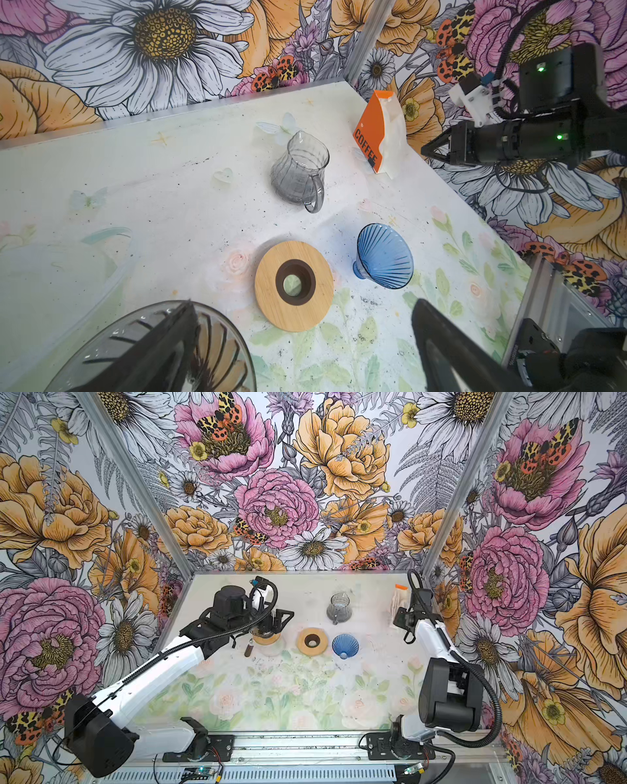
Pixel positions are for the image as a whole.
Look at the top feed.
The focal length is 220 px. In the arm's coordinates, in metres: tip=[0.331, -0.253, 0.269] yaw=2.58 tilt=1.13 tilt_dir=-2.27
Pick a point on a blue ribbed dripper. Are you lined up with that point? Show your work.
Blue ribbed dripper: at (385, 257)
Where the gripper would land if lowered vertically: (251, 350)
Gap right in the image ≈ 0.205 m
Gap up in the image ≈ 0.122 m
Image right, in the arm's axes = (cos(yaw), sin(yaw)) = (cos(2.58), sin(2.58)) = (-0.846, 0.533)
Image up, in the arm's axes = (-sin(yaw), cos(yaw)) = (-0.533, -0.846)
Move = gap right × image right + gap up × image up = 0.205 × (-0.846, 0.533) + 0.122 × (-0.533, -0.846) = (-0.238, 0.006) m
New position = tip + move = (0.331, -0.253) + (-0.238, 0.006) = (0.093, -0.247) m
Length of the move = √((-0.238)² + 0.006²) = 0.238 m
Lined up (within 0.02 m)? 0.238 ≥ 0.02, so no
